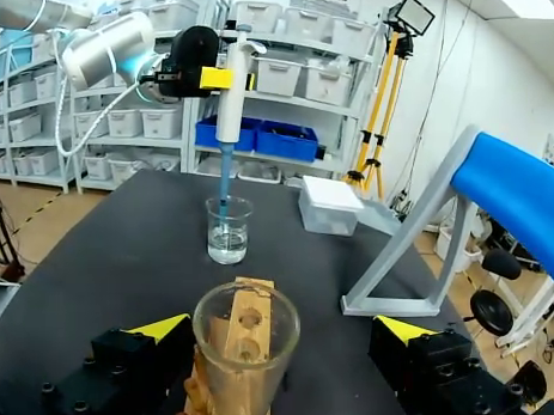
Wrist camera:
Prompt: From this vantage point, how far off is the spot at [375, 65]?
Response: 140.4 centimetres.

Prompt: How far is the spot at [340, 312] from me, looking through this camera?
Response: 30.5 centimetres.

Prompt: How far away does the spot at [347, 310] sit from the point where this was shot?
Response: 29.9 centimetres.

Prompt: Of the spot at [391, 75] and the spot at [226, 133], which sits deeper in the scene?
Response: The spot at [391, 75].

